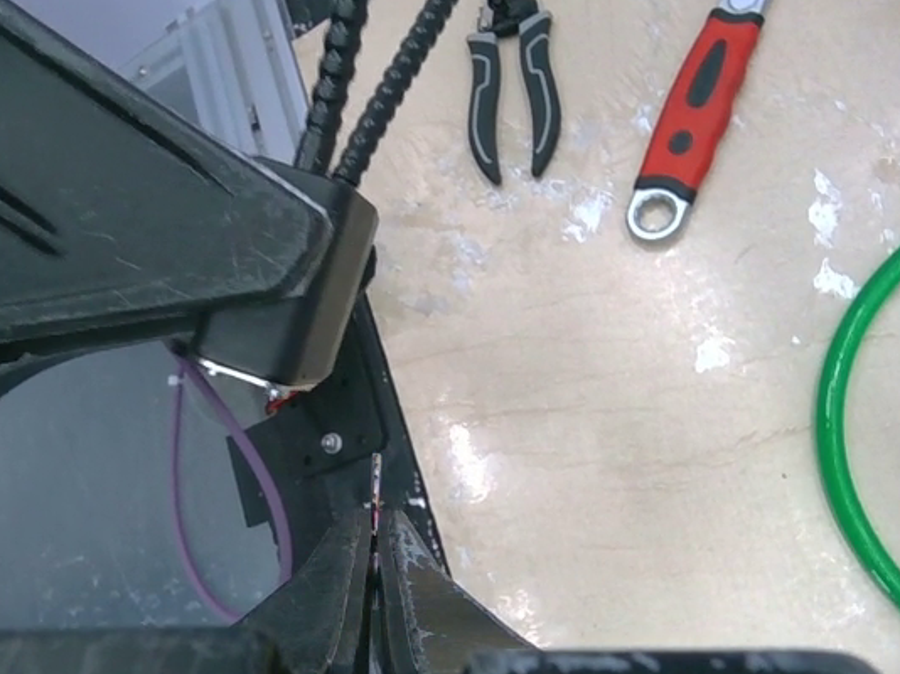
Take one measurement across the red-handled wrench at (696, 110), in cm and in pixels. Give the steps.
True size ≈ 3.5 cm
Endpoints: (668, 98), (729, 124)
Size in pixels = √((729 - 668)² + (124 - 98)²) = 66 px
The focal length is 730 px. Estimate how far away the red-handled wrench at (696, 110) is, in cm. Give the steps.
Depth = focal length × true size / size in pixels = 730 × 3.5 / 66 = 38.7 cm
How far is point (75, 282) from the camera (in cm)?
10.2
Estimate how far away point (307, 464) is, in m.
0.483
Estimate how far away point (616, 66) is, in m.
0.437
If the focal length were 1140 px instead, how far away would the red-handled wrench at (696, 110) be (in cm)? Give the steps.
Depth = focal length × true size / size in pixels = 1140 × 3.5 / 66 = 60.5 cm
